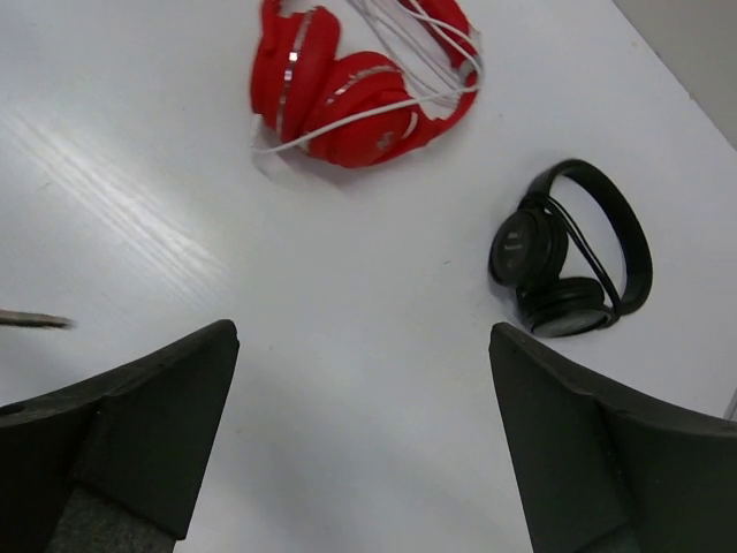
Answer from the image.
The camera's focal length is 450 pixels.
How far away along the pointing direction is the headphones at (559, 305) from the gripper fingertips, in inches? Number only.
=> 5.0
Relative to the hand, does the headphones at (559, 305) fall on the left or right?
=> right
